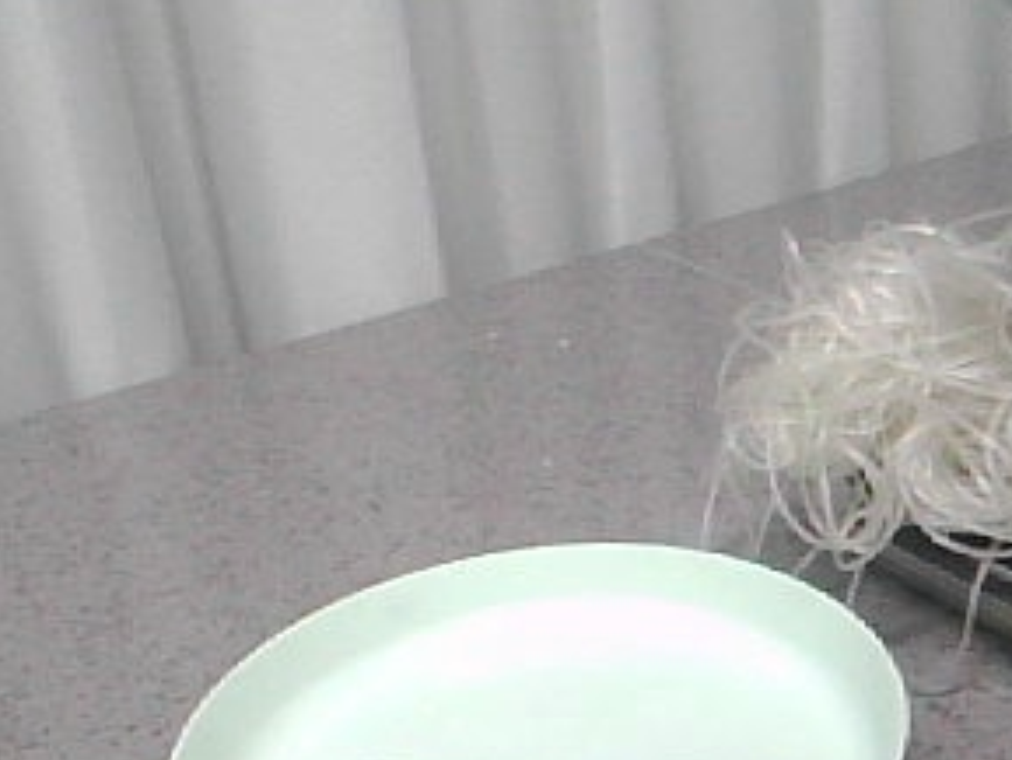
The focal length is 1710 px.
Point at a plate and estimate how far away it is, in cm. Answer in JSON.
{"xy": [576, 667], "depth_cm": 48.7}
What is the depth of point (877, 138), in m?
0.922
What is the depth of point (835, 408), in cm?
47.3
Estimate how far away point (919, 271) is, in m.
0.471
